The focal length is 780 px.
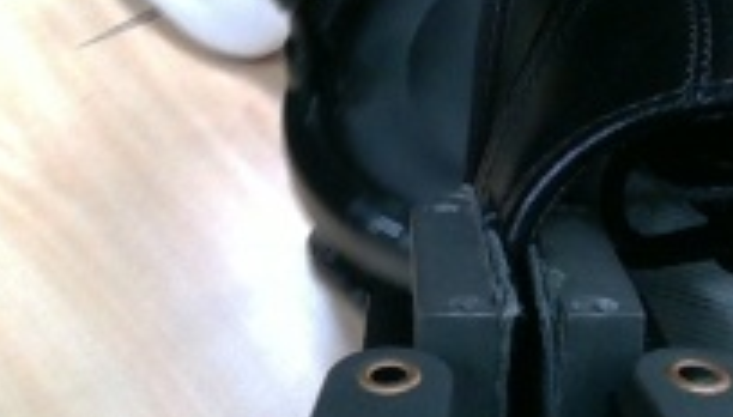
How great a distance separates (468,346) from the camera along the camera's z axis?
8.0cm

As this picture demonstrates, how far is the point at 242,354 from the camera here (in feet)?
1.029

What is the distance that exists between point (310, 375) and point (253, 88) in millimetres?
155

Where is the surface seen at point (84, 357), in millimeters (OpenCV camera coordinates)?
(-110, 59, 318)

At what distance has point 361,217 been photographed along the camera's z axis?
0.723ft

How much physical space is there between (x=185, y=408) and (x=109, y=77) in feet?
0.602

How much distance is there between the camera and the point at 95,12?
0.430 metres

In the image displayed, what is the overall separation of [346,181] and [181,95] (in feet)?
0.632

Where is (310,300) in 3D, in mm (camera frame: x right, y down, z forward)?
(-22, 38, 325)

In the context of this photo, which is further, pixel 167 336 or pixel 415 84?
pixel 167 336

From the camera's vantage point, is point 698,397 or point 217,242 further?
point 217,242

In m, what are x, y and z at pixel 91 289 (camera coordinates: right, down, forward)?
(-0.113, 0.034, 0.335)

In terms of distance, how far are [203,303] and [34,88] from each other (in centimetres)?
15.7

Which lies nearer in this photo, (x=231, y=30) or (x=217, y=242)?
(x=217, y=242)

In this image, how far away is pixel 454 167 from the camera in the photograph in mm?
224

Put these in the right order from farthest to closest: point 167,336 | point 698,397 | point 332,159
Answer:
1. point 167,336
2. point 332,159
3. point 698,397

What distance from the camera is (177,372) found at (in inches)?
12.27

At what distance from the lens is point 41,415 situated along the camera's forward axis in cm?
30.5

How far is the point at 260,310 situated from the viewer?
0.324m

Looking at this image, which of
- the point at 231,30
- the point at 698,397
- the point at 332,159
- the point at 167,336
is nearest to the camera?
the point at 698,397

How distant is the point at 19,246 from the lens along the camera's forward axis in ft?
1.146

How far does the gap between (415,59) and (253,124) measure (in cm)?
14.8

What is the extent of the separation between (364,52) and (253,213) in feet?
0.401
